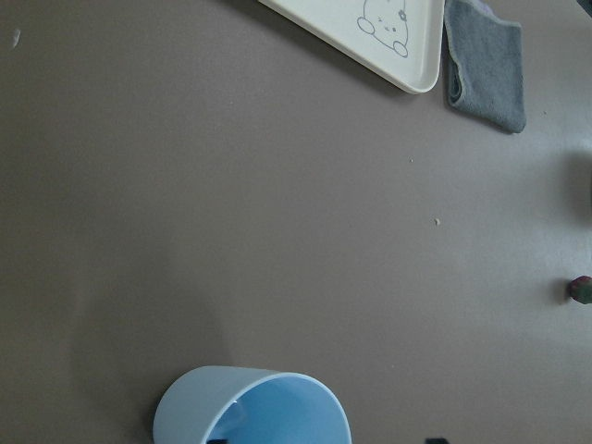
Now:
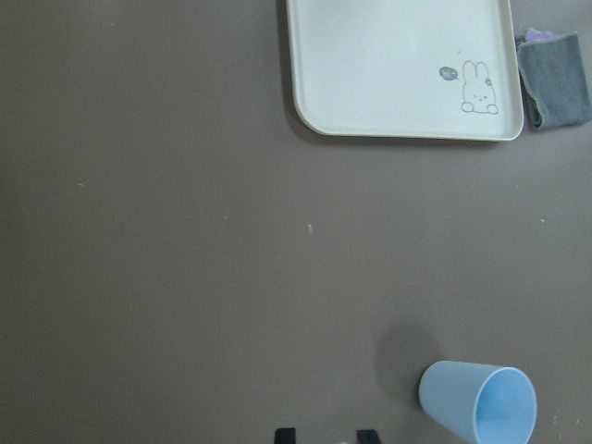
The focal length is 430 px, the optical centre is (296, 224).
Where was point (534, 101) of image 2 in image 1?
[456, 66]
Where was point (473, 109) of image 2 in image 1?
[373, 33]
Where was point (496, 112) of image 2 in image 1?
[404, 55]
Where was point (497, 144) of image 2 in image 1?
[397, 96]
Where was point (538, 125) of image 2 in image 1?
[456, 98]
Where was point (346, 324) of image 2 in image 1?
[36, 237]
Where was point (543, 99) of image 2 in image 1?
[468, 73]
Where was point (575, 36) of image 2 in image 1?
[518, 29]
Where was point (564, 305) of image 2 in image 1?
[447, 348]
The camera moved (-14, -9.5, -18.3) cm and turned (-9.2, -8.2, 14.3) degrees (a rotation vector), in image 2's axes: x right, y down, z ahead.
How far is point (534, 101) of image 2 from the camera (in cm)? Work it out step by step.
In image 1: (456, 66)
Lens distortion: small
With the camera's turn undone = (456, 66) rotated by (9.2, 8.2, -14.3) degrees = (486, -81)
Parallax in y = -81 - 101 = -182 px
Pixels from centre = -81 - 224 = -305 px
Depth = (focal length × move down - pixels from centre × move ahead) / parallax = (430 × (-9.5) - (-305) × (-18.3)) / (-182) = (-4085 - 5581.5) / (-182) = -9666.5 / (-182) = 53.1 cm
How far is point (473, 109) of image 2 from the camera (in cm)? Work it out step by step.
In image 1: (373, 33)
Lens distortion: small
With the camera's turn undone = (373, 33) rotated by (9.2, 8.2, -14.3) degrees = (383, -88)
Parallax in y = -88 - 109 = -197 px
Pixels from centre = -88 - 224 = -312 px
Depth = (focal length × move down - pixels from centre × move ahead) / parallax = (430 × (-9.5) - (-312) × (-18.3)) / (-197) = (-4085 - 5709.6) / (-197) = -9794.6 / (-197) = 49.7 cm
